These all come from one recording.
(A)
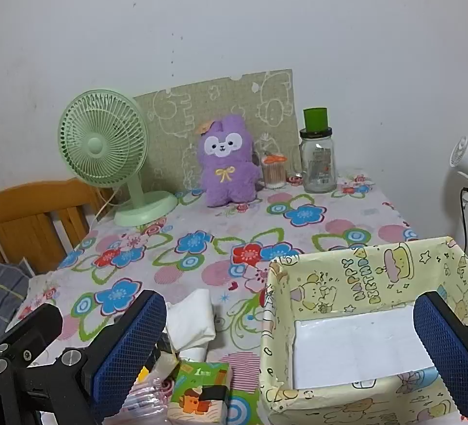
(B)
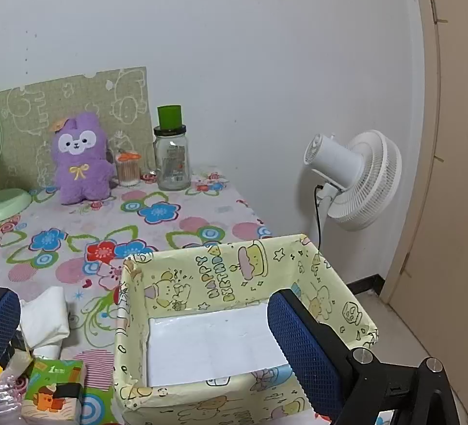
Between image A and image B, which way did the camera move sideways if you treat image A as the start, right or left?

right

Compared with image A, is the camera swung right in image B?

yes

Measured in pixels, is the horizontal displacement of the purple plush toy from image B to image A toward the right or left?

right

